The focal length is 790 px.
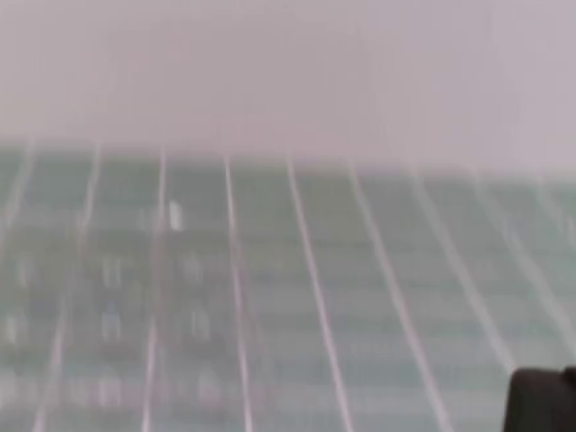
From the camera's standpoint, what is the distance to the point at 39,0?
52.4 cm

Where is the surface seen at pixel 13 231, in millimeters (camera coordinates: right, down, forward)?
(-165, 9, 472)

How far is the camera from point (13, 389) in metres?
0.365

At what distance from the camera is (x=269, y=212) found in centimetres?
53.7

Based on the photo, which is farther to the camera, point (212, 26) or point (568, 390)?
point (212, 26)

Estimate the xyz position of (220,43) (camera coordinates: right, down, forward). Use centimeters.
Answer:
(-4.7, -12.0, 55.0)

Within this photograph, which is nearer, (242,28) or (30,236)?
(30,236)

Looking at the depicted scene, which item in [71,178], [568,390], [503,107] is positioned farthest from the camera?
[503,107]

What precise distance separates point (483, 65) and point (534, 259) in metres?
0.145

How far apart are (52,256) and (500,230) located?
30.2 centimetres

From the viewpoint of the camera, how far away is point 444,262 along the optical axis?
513 millimetres

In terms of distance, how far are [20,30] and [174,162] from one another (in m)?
0.139

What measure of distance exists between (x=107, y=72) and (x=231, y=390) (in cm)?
27.1

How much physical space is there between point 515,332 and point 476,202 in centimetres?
14.7

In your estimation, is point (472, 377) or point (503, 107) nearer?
point (472, 377)

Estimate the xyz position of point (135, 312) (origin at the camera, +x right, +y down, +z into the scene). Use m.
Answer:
(-0.082, 0.052, 0.425)

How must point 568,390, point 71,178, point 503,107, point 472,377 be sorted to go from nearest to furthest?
point 568,390, point 472,377, point 71,178, point 503,107

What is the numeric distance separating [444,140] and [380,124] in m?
0.052

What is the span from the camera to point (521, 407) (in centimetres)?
10.8

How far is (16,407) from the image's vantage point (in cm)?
35.6

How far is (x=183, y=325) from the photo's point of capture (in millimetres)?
421

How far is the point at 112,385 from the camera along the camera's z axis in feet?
1.233

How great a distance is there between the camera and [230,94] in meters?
0.571
